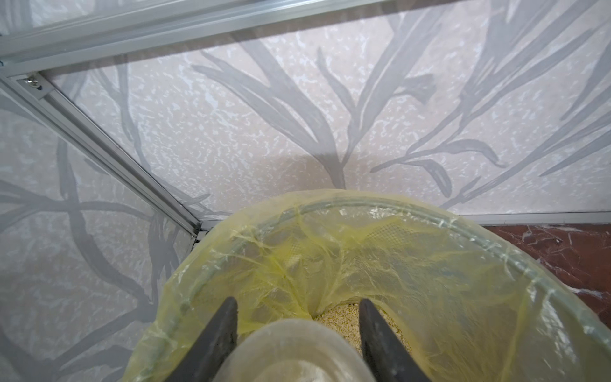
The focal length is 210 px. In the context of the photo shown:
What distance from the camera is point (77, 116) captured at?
0.32 meters

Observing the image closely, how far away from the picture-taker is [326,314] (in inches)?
14.28

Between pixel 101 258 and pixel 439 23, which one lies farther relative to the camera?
pixel 101 258

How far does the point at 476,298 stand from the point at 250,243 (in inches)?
6.69

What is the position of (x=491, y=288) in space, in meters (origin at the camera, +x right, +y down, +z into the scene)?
(0.122, 0.060, 0.139)

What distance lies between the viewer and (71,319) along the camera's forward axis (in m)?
0.33

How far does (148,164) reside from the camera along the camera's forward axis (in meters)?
0.41

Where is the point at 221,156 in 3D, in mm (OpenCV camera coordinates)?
(-150, -57, 385)

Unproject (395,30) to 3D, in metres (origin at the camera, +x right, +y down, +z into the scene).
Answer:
(0.095, -0.157, 0.224)

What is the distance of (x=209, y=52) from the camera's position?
0.833 feet

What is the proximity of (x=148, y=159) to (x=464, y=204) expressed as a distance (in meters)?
0.62

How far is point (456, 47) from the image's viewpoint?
0.23 metres

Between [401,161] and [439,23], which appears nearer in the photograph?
[439,23]

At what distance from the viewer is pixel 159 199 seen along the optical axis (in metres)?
0.46

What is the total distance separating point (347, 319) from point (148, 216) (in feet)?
1.46

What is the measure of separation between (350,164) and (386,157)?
0.06 metres

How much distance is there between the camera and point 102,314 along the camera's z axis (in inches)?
14.68

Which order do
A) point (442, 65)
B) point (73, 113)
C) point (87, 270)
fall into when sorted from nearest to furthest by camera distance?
point (442, 65) → point (73, 113) → point (87, 270)

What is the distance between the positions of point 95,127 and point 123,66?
136mm

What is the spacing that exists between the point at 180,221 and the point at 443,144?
0.57 meters

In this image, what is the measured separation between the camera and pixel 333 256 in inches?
8.42

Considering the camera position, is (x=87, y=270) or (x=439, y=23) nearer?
(x=439, y=23)

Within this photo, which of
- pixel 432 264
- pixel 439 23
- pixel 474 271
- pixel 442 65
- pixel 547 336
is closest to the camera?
pixel 547 336
